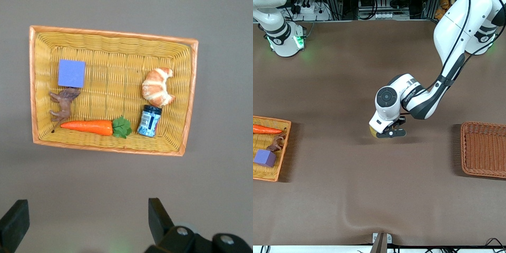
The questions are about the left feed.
**Question:** Along the approach direction, how far is the yellow basket seen at (112, 32) past the fingertips?
[A] 8 centimeters
[B] 64 centimeters
[C] 16 centimeters
[D] 33 centimeters
**Answer:** [D] 33 centimeters

**Question:** How far should you strafe to line up with the yellow basket seen at (112, 32)?
[A] left: 4 centimeters
[B] right: 4 centimeters
**Answer:** [B] right: 4 centimeters

